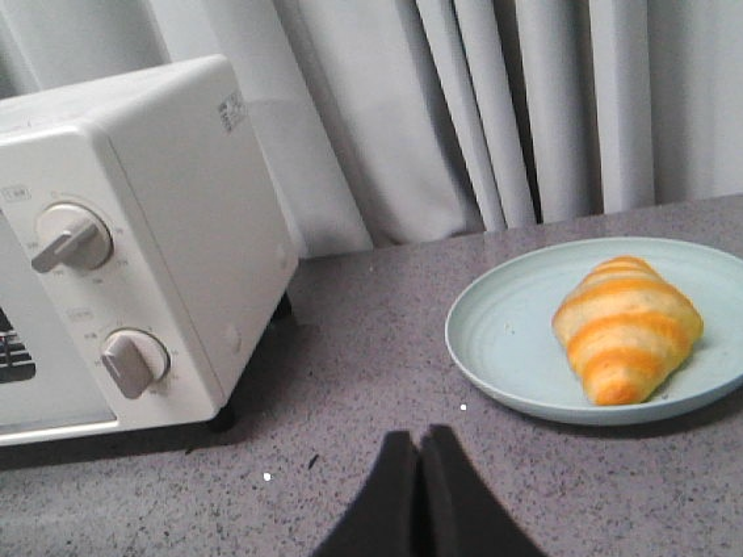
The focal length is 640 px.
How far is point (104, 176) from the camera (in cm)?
31.8
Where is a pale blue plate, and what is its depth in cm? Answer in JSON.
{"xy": [503, 344], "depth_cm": 43.9}
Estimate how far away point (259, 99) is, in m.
0.570
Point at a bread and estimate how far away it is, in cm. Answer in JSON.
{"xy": [625, 325], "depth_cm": 35.9}
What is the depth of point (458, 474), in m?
0.094
